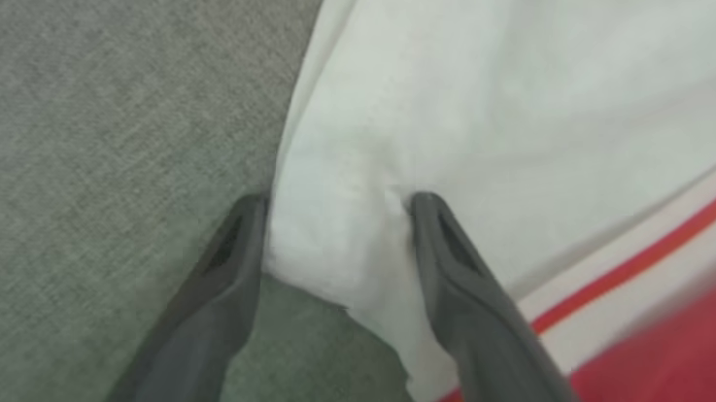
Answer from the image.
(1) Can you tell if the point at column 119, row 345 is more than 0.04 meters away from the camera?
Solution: Yes.
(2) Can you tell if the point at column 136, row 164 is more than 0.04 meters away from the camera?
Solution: Yes.
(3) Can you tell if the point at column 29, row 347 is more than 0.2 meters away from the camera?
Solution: No.
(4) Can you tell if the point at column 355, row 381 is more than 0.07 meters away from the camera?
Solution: Yes.
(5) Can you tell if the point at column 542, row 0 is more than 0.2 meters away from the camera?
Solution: No.
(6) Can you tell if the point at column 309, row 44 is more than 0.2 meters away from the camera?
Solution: No.
